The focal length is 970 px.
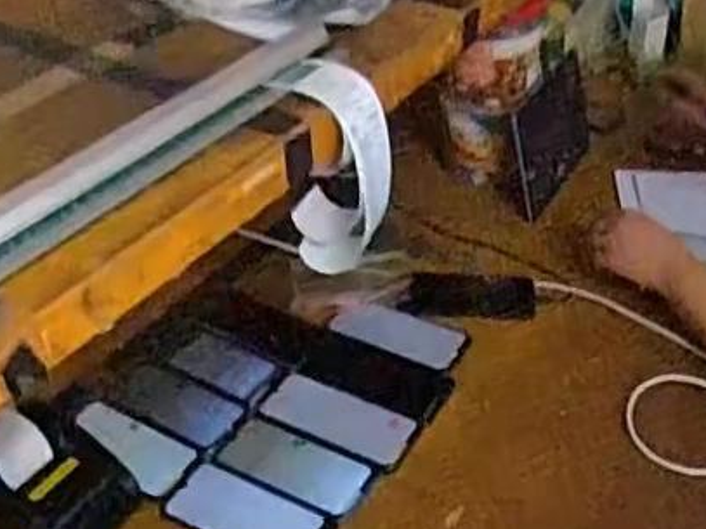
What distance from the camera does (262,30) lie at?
903 millimetres

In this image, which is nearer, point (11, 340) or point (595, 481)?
point (11, 340)

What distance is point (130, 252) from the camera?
636 millimetres

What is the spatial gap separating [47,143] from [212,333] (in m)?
0.46

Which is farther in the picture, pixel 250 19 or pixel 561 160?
pixel 561 160

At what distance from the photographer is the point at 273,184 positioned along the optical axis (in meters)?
0.73

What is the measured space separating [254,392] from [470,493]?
0.27 meters

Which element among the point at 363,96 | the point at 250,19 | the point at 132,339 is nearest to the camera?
the point at 363,96

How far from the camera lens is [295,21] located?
35.68 inches

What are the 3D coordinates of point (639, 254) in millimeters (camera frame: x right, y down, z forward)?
(339, -12, 1156)

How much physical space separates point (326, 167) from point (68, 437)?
0.40 meters

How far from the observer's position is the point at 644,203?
1.41 metres

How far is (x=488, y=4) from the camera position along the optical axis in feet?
3.25

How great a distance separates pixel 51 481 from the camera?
2.997 ft

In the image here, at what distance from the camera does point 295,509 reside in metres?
0.94

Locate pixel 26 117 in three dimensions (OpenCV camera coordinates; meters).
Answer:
(-0.256, -0.116, 0.752)

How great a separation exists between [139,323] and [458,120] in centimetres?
56.6

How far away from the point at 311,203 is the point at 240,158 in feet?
0.55

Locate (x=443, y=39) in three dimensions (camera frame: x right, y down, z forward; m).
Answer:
(0.085, -0.213, 0.917)

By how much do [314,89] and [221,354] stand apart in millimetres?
419

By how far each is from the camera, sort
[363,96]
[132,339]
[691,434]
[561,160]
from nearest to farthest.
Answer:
[363,96], [691,434], [132,339], [561,160]

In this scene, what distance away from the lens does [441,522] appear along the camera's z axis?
0.94m

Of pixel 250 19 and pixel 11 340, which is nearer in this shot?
pixel 11 340
